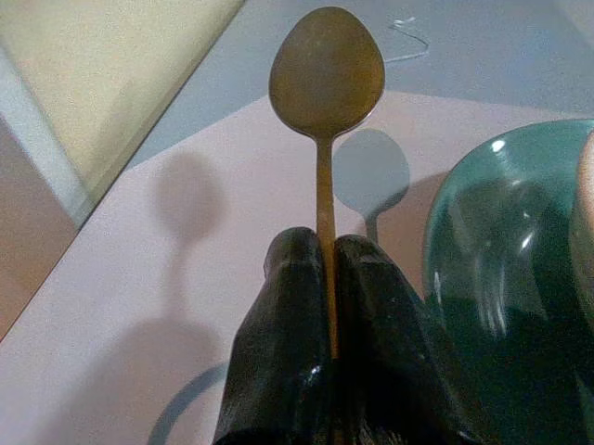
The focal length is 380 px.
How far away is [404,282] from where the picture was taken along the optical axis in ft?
0.245

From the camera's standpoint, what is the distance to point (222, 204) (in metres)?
0.188

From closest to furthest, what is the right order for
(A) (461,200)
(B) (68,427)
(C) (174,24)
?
(B) (68,427) → (A) (461,200) → (C) (174,24)

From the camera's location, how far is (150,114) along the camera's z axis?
239mm

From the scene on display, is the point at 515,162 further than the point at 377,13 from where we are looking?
No

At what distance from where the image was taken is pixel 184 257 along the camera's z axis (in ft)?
0.548

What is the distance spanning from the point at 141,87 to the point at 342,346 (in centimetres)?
21.3

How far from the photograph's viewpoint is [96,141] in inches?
7.79

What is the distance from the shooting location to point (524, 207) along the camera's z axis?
163mm

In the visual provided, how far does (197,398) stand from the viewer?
5.05 inches

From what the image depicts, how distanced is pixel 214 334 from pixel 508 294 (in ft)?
0.374

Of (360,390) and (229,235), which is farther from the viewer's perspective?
(229,235)

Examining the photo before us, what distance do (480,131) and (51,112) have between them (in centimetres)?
22.7

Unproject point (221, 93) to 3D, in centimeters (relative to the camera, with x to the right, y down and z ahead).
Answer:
(-5.1, -8.5, 25.6)

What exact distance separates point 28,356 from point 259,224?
0.102 meters

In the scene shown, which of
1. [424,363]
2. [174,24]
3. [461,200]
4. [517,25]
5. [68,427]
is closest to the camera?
[424,363]

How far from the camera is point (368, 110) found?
132 millimetres

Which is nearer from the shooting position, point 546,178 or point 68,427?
point 68,427

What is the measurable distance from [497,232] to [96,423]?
0.166 m

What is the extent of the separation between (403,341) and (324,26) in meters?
0.118

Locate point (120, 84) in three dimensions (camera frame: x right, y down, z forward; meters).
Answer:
(-0.099, -0.075, 0.211)

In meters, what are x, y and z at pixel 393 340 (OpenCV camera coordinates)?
(0.015, 0.020, 0.060)

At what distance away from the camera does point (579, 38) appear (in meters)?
0.315
